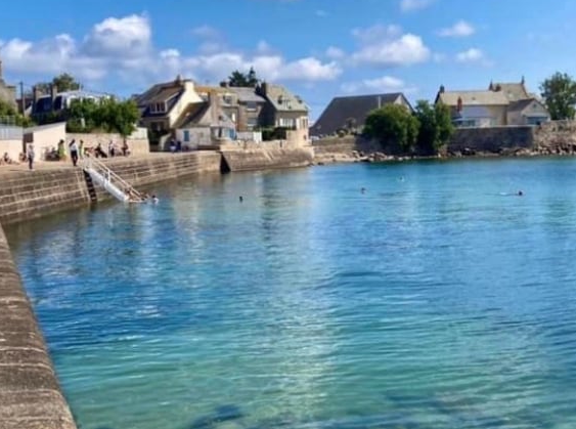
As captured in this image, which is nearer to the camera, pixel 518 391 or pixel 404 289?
pixel 518 391

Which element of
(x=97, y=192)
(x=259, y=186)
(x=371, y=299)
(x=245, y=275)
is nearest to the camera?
(x=371, y=299)

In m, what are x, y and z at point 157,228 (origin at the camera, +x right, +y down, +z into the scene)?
(-5.57, 0.61, 32.40)

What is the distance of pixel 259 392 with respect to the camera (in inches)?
422

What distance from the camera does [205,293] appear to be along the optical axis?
1798 centimetres

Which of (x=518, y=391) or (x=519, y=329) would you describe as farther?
(x=519, y=329)

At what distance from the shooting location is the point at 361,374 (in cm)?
1140

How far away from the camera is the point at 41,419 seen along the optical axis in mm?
5451

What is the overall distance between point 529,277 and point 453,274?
1935 mm

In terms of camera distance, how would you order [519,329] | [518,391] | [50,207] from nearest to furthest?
[518,391]
[519,329]
[50,207]

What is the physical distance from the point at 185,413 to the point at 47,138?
56.1 m

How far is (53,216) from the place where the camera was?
126 ft

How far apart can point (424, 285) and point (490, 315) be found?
11.6 feet

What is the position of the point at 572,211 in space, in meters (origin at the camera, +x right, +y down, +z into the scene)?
(14.21, -0.15, 37.55)

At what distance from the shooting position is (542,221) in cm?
3300

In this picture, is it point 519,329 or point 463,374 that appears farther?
point 519,329

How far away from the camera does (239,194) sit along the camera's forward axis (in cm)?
5374

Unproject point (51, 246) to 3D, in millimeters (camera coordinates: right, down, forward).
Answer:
(-8417, 1129, 27237)

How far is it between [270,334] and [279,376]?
251 centimetres

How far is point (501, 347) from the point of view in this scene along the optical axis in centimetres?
1278

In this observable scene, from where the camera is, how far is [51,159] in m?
61.2

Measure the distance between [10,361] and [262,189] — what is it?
52.3 metres

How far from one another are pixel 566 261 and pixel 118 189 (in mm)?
32774
